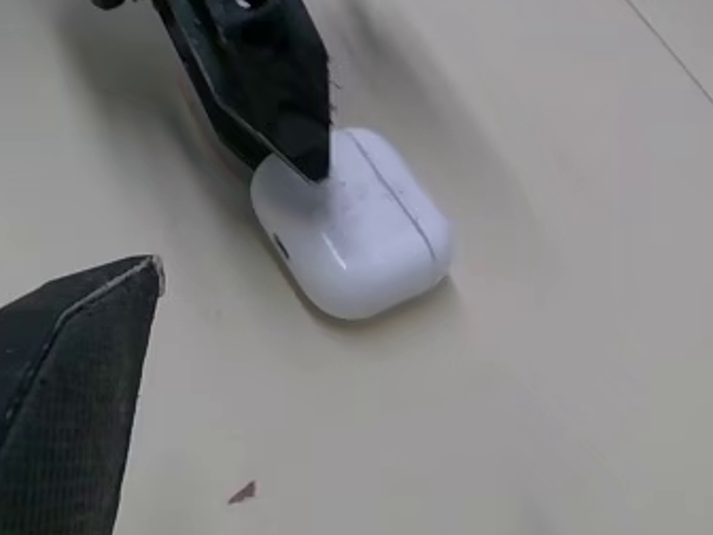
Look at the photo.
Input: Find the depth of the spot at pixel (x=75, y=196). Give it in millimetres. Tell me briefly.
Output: Roughly 220 mm from the viewpoint.
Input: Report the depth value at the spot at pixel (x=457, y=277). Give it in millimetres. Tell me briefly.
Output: The spot at pixel (x=457, y=277) sits about 236 mm away.
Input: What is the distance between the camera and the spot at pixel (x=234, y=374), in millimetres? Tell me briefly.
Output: Around 199 mm.
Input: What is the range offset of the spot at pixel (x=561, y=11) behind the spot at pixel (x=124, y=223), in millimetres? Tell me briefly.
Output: Around 129 mm deeper.
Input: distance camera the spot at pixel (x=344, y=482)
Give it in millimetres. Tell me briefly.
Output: The spot at pixel (x=344, y=482) sits about 189 mm away.
